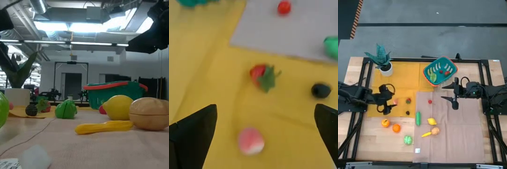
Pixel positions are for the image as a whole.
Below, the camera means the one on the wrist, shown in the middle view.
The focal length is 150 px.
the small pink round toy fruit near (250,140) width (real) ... 2.9cm.
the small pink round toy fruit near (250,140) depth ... 17.2cm.
